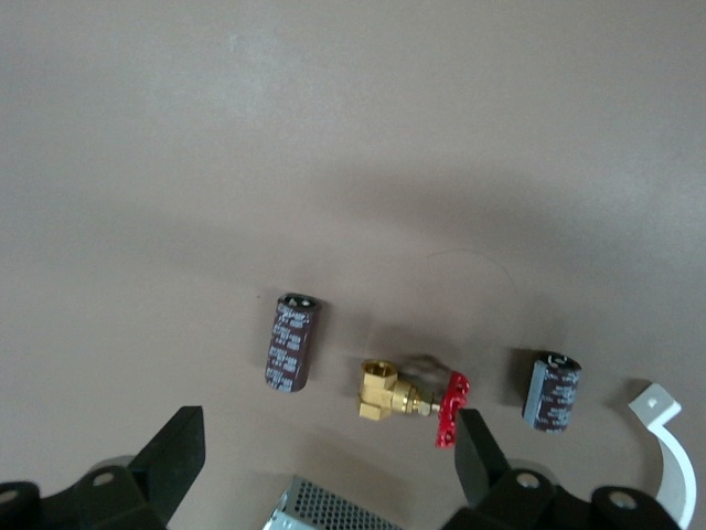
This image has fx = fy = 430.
What distance is the surface at (162, 159) from the camera at (millimeters)? Leave out the unit. Answer: 282
how far away is the surface at (255, 52) from the camera in this shot
(in millimeters) Leave out the unit. Answer: 261
Tell me the distance from the viewpoint to the surface at (120, 347). (in millimeters) Leave out the unit. Answer: 321
Taking depth into account, what's the distance between the surface at (473, 188) and the surface at (255, 52) (millimeters)? Leave out the unit. Answer: 160
